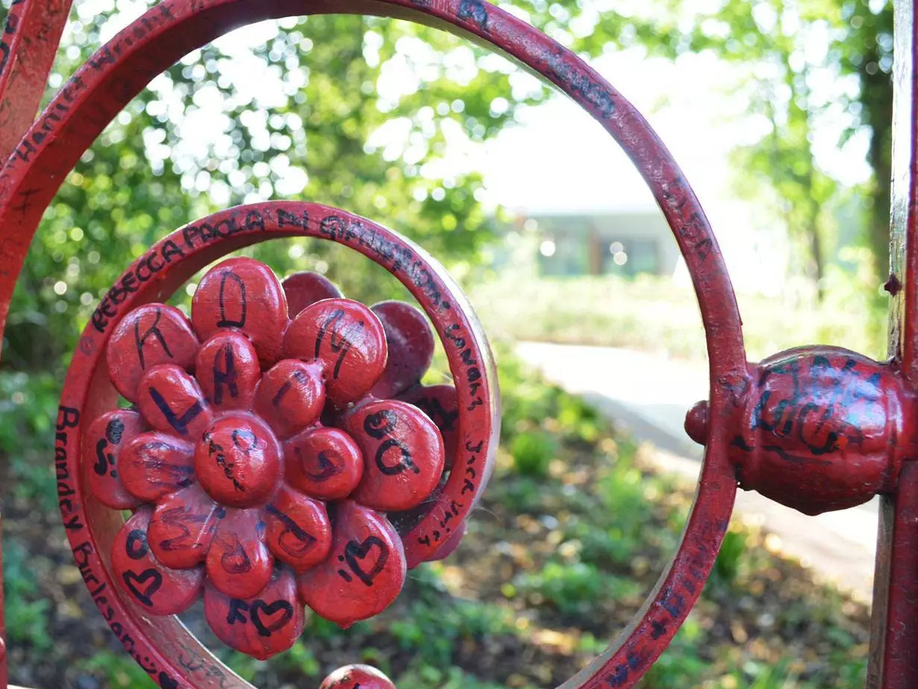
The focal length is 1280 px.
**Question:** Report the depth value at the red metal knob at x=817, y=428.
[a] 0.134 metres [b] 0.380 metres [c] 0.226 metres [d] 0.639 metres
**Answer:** [b] 0.380 metres

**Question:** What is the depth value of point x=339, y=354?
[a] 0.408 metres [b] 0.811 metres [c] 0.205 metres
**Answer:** [a] 0.408 metres

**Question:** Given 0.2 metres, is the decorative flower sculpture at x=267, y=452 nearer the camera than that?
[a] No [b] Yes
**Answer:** [a] No

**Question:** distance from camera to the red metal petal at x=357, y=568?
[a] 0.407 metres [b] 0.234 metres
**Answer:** [a] 0.407 metres

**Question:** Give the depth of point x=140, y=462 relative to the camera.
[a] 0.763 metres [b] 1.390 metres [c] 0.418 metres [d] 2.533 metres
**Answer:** [c] 0.418 metres

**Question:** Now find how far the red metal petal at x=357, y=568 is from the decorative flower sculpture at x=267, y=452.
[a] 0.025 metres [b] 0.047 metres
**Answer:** [b] 0.047 metres

